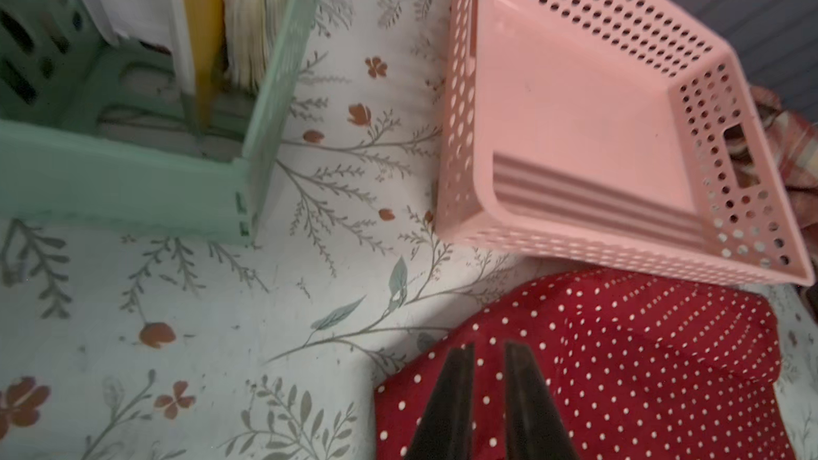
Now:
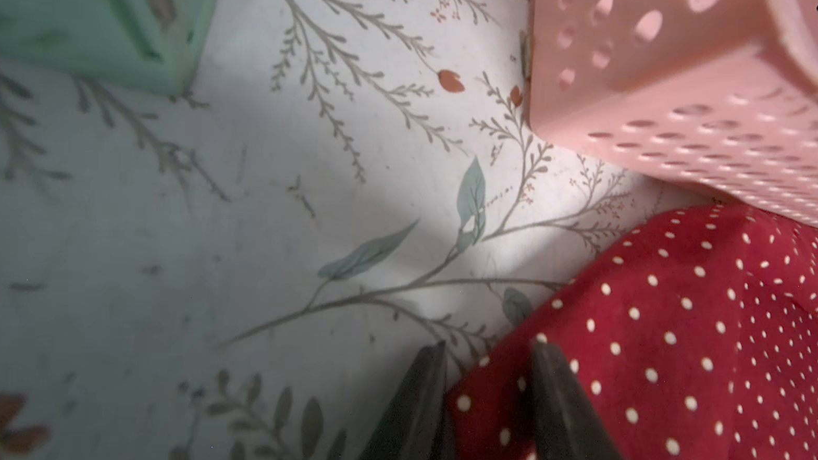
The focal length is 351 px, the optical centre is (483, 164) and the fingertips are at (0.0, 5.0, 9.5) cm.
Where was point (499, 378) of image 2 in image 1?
[403, 377]
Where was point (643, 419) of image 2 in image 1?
[492, 402]
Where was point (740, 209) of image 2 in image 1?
[585, 272]
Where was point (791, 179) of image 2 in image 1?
[603, 252]
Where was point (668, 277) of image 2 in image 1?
[515, 318]
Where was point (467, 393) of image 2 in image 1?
[384, 385]
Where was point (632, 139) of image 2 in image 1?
[489, 239]
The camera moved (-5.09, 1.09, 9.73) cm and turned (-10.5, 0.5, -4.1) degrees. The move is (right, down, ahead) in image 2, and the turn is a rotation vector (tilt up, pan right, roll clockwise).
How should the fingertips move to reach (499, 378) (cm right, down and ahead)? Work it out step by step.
Same point in image 1: (403, 377)
Lens distortion: small
Without the rotation = (403, 377) rotated by (10.5, -0.5, 4.1) degrees = (395, 292)
Shift in x = 395 - 499 = -104 px
Pixels from centre = 395 - 483 = -88 px
Depth = (focal length * move right - pixels from centre * move ahead) / shift = (351 * (-5.09) - (-88) * 9.73) / (-104) = (-1786.59 - (-856.24)) / (-104) = -930.35 / (-104) = 8.9 cm
Right of the camera ≈ 0.4 cm
Down from the camera ≈ 5.1 cm
From the fingertips = (right, down, depth) - fingertips = (0.4, 5.1, 8.9) - (0.0, 5.0, 9.5) = (0.4, 0.1, -0.6) cm
Would the fingertips close on that exact spot? yes
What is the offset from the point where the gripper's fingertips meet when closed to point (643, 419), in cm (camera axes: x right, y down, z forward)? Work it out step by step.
Same point in image 1: (492, 402)
Lens distortion: small
Without the rotation = (492, 402) rotated by (10.5, -0.5, 4.1) degrees = (475, 318)
Shift in x = 475 - 643 = -168 px
Pixels from centre = 475 - 483 = -8 px
Depth = (focal length * move right - pixels from centre * move ahead) / shift = (351 * (-5.09) - (-8) * 9.73) / (-168) = (-1786.59 - (-77.84)) / (-168) = -1708.75 / (-168) = 10.2 cm
Right of the camera ≈ 4.6 cm
Down from the camera ≈ 6.9 cm
From the fingertips = (right, down, depth) - fingertips = (4.6, 6.9, 10.2) - (0.0, 5.0, 9.5) = (4.6, 1.9, 0.7) cm
Would the fingertips close on that exact spot? no
